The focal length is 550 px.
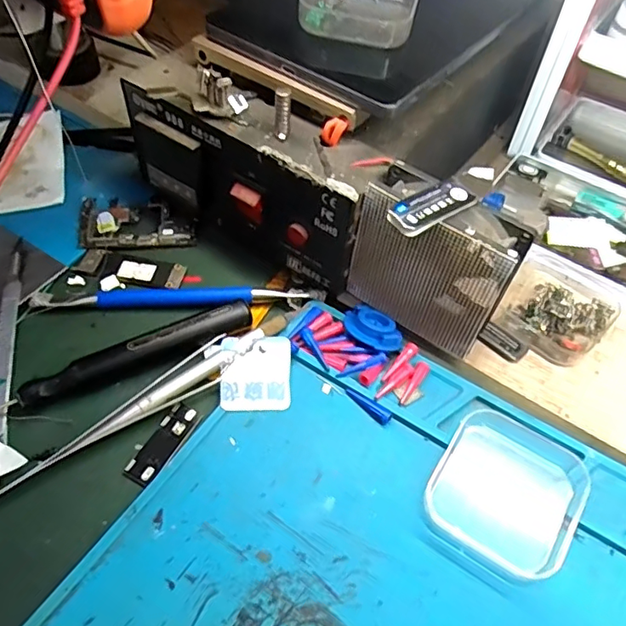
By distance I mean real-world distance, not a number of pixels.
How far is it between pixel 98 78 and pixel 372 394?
333 millimetres

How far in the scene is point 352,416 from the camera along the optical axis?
0.287 meters

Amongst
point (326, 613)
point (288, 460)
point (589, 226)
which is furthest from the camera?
point (589, 226)

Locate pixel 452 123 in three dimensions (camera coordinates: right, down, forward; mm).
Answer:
(85, -114, 332)

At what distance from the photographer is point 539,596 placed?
9.40 inches

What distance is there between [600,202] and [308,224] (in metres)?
0.238

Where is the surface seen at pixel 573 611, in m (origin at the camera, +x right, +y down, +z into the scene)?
(0.112, 0.128, 0.236)

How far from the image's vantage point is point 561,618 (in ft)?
0.767

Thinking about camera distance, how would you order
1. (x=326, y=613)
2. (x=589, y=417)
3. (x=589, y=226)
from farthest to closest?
(x=589, y=226), (x=589, y=417), (x=326, y=613)

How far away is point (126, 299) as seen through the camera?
1.058ft

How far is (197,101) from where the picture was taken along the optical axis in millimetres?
291

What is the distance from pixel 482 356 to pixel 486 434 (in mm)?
55

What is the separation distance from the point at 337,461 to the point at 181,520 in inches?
3.07

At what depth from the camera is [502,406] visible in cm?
29.3

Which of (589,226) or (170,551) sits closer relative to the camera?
(170,551)

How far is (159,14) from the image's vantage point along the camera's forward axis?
45.8 centimetres

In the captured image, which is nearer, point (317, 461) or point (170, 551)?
point (170, 551)

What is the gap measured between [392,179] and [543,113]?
183mm

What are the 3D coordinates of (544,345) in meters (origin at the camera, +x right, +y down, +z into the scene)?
(0.135, 0.019, 0.321)

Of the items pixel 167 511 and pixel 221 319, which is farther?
pixel 221 319

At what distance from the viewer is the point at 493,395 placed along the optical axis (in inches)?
11.70

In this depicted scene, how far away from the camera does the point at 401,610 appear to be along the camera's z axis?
0.232 meters

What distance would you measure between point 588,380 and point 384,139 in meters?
0.178
